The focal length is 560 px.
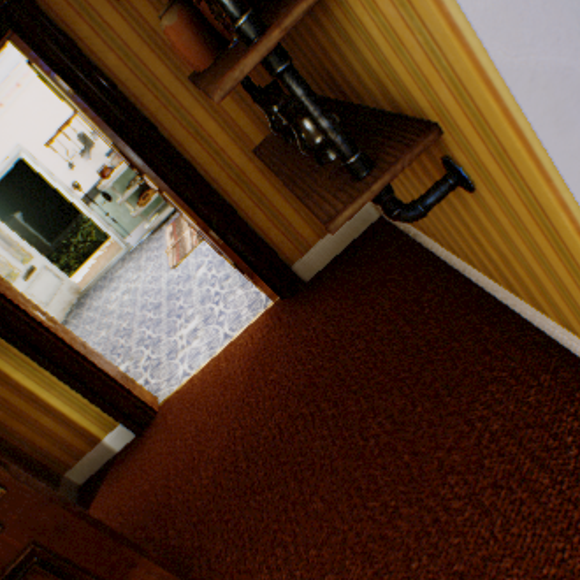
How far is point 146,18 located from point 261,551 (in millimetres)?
2812

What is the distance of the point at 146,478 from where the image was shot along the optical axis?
350 cm

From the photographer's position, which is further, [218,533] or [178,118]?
[178,118]

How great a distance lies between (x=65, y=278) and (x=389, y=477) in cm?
869

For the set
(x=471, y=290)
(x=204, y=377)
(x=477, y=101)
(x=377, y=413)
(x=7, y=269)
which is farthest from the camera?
(x=7, y=269)

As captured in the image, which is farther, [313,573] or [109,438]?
[109,438]

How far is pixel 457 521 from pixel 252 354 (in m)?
2.07

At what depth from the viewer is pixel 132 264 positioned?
8573mm

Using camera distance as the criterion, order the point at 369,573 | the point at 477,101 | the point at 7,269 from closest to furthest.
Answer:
the point at 477,101 → the point at 369,573 → the point at 7,269

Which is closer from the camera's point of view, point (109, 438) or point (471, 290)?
point (471, 290)

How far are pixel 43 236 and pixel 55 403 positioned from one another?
21.7 metres

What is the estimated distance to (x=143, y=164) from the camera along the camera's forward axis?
11.6 feet

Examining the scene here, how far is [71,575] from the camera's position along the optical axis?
2.30 meters

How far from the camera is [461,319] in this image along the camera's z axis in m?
2.56

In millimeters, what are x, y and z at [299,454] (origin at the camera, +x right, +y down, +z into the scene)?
(42, 798, 2642)

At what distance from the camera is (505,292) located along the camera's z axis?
2.27m

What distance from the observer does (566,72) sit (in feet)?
3.56

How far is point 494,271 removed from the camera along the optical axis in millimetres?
2173

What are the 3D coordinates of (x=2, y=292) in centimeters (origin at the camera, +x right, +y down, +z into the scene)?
(-187, 3, 357)

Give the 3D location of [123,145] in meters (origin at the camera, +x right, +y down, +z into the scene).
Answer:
(-1.02, -0.87, 3.48)

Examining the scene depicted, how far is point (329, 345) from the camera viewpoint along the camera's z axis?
10.3 ft

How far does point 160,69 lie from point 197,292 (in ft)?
8.23

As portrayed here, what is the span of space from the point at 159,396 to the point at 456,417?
2.73 m
